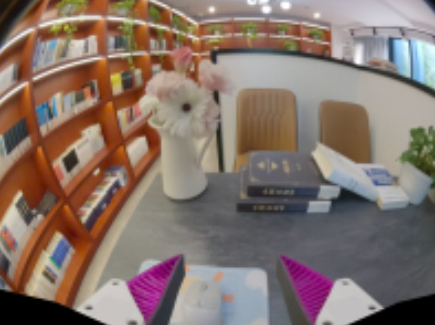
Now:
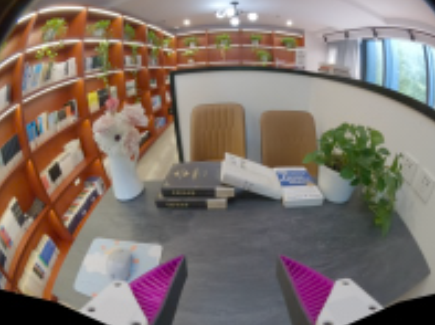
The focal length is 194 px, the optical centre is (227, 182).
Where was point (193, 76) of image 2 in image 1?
[236, 57]
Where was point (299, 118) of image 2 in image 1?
[354, 111]
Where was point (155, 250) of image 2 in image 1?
[256, 278]
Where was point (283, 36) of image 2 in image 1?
[310, 28]
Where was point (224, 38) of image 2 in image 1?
[250, 27]
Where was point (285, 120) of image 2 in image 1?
[344, 112]
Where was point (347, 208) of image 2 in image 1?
[423, 211]
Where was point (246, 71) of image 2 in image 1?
[296, 57]
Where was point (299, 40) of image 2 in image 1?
[326, 33]
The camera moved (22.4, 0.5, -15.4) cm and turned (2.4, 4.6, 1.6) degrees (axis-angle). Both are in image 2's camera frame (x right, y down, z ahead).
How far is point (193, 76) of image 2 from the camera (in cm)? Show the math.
Match in image 1: (236, 57)
Lens distortion: too large to triangulate
Depth ≈ 133.3 cm
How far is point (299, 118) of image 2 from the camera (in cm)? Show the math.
Match in image 1: (354, 111)
Lens distortion: too large to triangulate
Depth ≈ 116.5 cm
